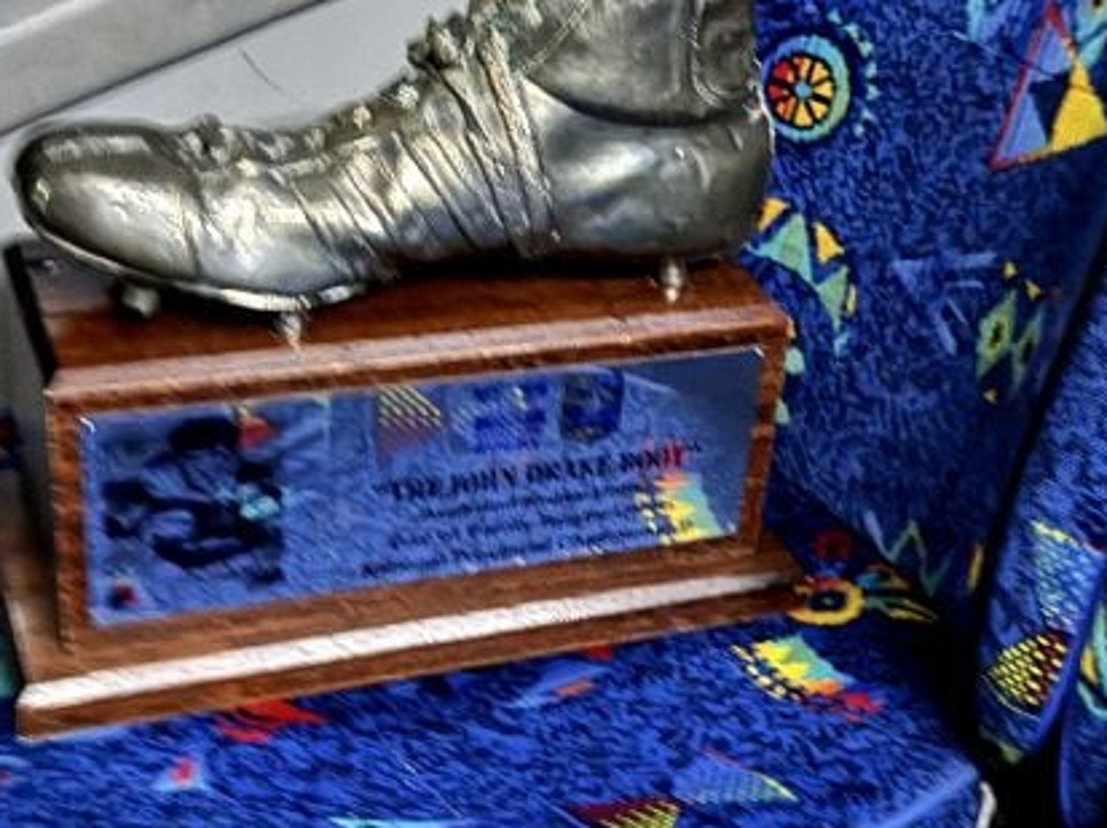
- Quick check: width of the metal rugby boot at 457,143 (centimeters)?
= 8.6
- What would a ruler say the metal rugby boot at 457,143 is, lengthwise (centimeters)?
= 26.3
- Check the length of the wooden trophy base at 355,644. Report lengths in centimeters.
= 28.8
